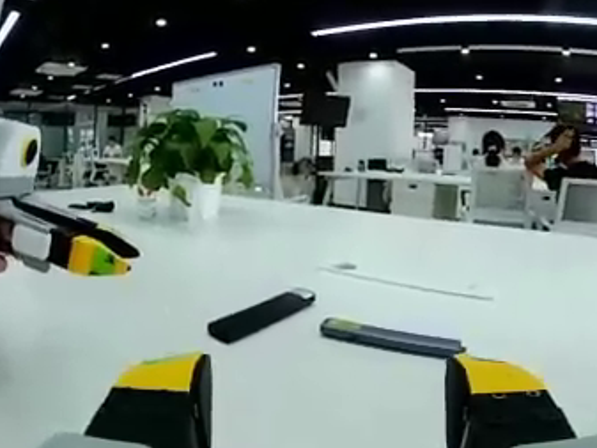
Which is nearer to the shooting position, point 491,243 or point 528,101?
point 491,243

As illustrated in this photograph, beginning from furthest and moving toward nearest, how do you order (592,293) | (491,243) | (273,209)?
(273,209), (491,243), (592,293)

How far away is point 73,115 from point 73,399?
247.13 inches

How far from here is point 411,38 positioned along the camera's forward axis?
4514 mm

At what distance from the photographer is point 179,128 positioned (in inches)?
33.99

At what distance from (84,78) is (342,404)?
6326 mm

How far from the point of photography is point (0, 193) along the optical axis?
0.760ft

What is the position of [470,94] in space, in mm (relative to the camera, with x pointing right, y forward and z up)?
(2650, 5080, 1970)

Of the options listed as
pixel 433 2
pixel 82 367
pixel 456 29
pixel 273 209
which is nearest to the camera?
pixel 82 367

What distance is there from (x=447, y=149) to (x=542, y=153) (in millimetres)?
3364

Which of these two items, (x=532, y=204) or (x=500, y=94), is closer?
(x=532, y=204)

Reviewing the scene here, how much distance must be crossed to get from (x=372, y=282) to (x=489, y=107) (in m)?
5.582

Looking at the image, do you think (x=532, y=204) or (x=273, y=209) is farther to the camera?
(x=532, y=204)

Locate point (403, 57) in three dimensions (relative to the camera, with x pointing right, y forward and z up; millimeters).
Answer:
(1611, 5214, 2570)

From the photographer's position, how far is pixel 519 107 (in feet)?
15.891

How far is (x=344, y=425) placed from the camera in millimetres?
242

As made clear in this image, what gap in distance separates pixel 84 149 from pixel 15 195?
19.634 feet

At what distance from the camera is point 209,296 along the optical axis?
0.482m

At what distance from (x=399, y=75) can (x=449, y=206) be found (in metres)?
2.640

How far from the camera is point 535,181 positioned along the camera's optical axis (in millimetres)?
2220

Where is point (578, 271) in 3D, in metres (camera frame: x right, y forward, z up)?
(0.515, 0.547, -0.102)

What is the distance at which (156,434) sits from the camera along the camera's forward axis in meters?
0.069

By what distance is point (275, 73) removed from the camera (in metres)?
1.632
